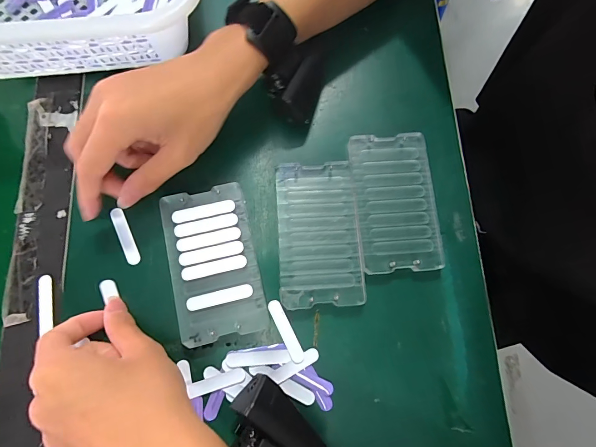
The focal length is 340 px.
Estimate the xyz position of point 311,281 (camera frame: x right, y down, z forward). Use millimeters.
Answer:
(11, 47, 273)

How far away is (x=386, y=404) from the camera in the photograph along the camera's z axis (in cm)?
26.5

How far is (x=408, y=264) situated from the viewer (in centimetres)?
28.2

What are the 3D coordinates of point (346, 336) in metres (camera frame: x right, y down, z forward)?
(0.039, 0.092, 0.275)

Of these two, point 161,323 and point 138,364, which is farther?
point 161,323

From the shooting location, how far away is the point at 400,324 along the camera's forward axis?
281 millimetres

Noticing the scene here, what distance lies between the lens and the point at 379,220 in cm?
28.8

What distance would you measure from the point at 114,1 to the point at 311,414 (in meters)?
0.419

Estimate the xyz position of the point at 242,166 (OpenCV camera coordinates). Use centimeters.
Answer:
(-5.0, -5.2, 30.6)

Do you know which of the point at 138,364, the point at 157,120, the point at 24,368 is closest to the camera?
the point at 138,364

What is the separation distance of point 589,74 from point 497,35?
3.579ft

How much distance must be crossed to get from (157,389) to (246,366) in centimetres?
7.8

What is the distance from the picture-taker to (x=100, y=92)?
225mm

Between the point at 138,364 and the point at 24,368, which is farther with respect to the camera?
the point at 24,368

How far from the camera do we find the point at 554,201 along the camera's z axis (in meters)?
0.290

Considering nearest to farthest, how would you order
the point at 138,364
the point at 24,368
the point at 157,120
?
the point at 138,364, the point at 157,120, the point at 24,368

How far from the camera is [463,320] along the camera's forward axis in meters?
0.287

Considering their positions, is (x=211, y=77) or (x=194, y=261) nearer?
(x=211, y=77)

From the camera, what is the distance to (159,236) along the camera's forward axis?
287 millimetres

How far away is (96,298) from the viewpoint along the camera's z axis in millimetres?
269

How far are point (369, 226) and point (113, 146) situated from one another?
0.201m

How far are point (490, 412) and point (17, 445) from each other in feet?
1.178

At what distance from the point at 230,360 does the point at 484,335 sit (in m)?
0.210
